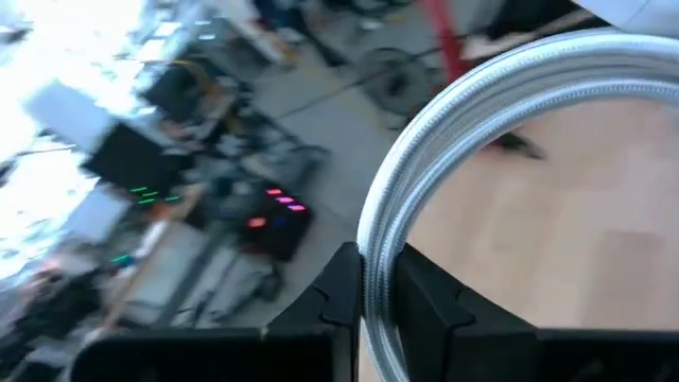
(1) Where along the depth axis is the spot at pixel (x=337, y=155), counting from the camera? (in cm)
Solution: About 321.7 centimetres
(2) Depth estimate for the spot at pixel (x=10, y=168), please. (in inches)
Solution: About 111.0 inches
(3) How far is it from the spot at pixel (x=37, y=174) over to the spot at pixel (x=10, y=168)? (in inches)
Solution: About 7.0 inches
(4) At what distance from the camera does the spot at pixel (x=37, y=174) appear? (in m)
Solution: About 2.903 metres
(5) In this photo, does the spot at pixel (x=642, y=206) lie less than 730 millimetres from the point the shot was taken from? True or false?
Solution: True
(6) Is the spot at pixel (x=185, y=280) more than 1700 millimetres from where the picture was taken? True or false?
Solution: True
